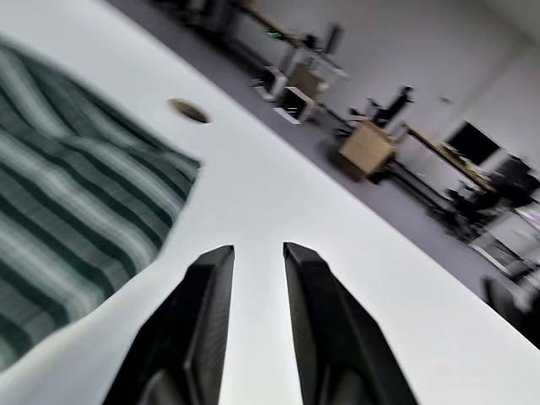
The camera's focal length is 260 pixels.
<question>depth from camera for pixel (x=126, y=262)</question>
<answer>Roughly 166 millimetres from the viewpoint.</answer>
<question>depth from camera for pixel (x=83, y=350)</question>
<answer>Roughly 124 millimetres from the viewpoint.</answer>
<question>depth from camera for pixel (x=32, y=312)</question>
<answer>Roughly 119 millimetres from the viewpoint.</answer>
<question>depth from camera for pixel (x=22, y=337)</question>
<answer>Roughly 112 millimetres from the viewpoint.</answer>
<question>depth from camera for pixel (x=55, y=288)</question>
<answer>Roughly 131 millimetres from the viewpoint.</answer>
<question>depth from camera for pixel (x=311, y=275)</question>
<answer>Roughly 72 millimetres from the viewpoint.</answer>
